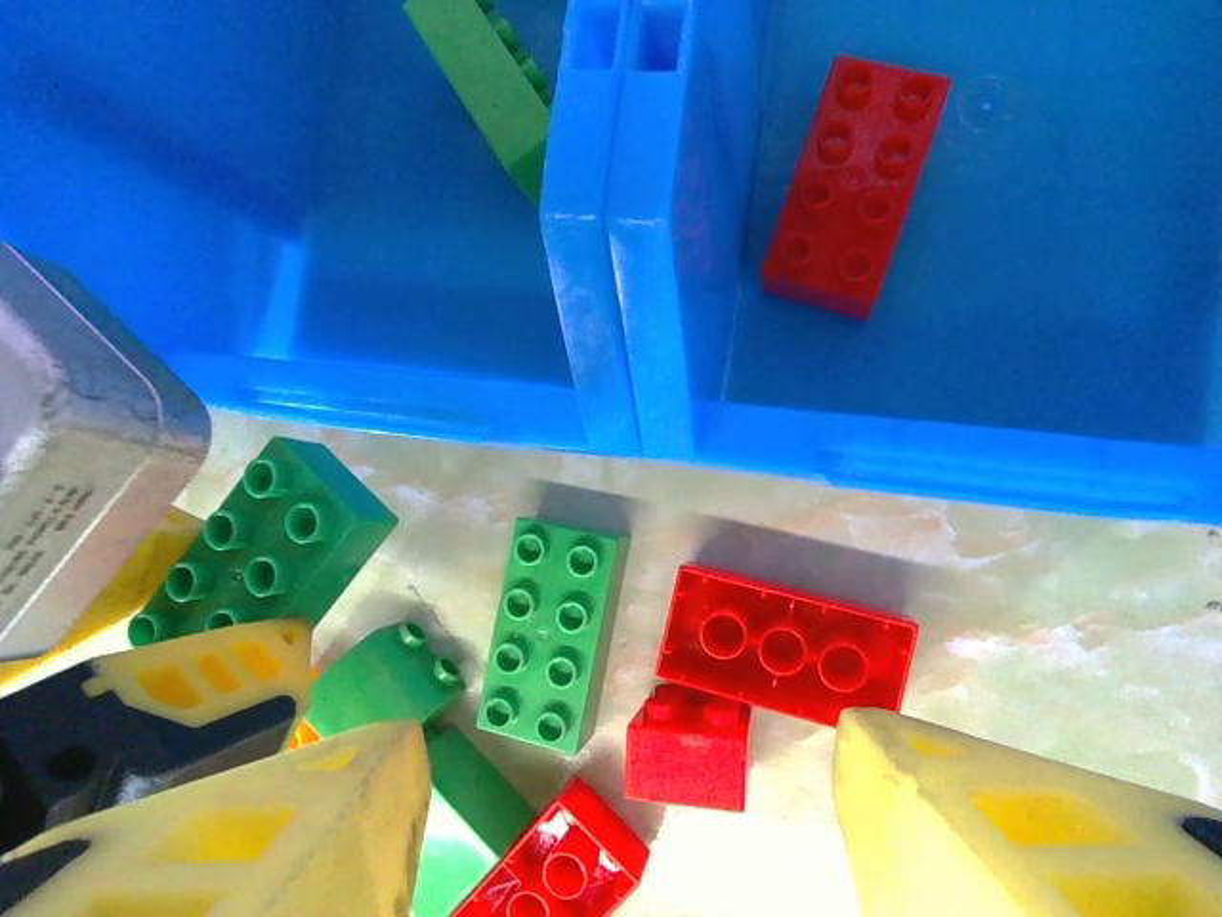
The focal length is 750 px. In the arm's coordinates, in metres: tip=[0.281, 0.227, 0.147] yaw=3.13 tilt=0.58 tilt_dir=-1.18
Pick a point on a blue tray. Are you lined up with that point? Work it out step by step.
Blue tray: pixel (1033, 363)
Spot straight below the gripper: (730, 629)
Error right in the picture ≈ 0.084 m
Error up in the picture ≈ 0.071 m
Picture right, in the arm's axes = (cos(yaw), sin(yaw)) = (cos(3.13), sin(3.13)) = (-1.000, 0.012)
Picture up, in the arm's axes = (-sin(yaw), cos(yaw)) = (-0.012, -1.000)
Move = error right × picture right + error up × picture up = 0.084 × (-1.000, 0.012) + 0.071 × (-0.012, -1.000) = (-0.085, -0.070) m
Goal = tip + move = (0.281, 0.227) + (-0.085, -0.070) = (0.196, 0.157) m
Length of the move = √((-0.085)² + (-0.070)²) = 0.110 m
Lined up (within 0.02 m)? 0.110 ≥ 0.02, so no
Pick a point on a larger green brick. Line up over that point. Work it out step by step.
Larger green brick: pixel (478, 812)
Spot straight below the gripper: (730, 629)
Error right in the picture ≈ -0.072 m
Error up in the picture ≈ -0.052 m
Picture right, in the arm's axes = (cos(yaw), sin(yaw)) = (cos(3.13), sin(3.13)) = (-1.000, 0.012)
Picture up, in the arm's axes = (-sin(yaw), cos(yaw)) = (-0.012, -1.000)
Move = error right × picture right + error up × picture up = -0.072 × (-1.000, 0.012) + (-0.052) × (-0.012, -1.000) = (0.073, 0.051) m
Goal = tip + move = (0.281, 0.227) + (0.073, 0.051) = (0.354, 0.278) m
Length of the move = √(0.073² + 0.051²) = 0.089 m
Lined up to begin with (within 0.02 m)? 0.089 ≥ 0.02, so no
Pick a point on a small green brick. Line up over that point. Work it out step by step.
Small green brick: pixel (499, 81)
Spot straight below the gripper: (730, 629)
Error right in the picture ≈ -0.058 m
Error up in the picture ≈ 0.157 m
Picture right, in the arm's axes = (cos(yaw), sin(yaw)) = (cos(3.13), sin(3.13)) = (-1.000, 0.012)
Picture up, in the arm's axes = (-sin(yaw), cos(yaw)) = (-0.012, -1.000)
Move = error right × picture right + error up × picture up = -0.058 × (-1.000, 0.012) + 0.157 × (-0.012, -1.000) = (0.056, -0.158) m
Goal = tip + move = (0.281, 0.227) + (0.056, -0.158) = (0.337, 0.069) m
Length of the move = √(0.056² + (-0.158)²) = 0.168 m
Lined up to begin with (within 0.02 m)? 0.168 ≥ 0.02, so no
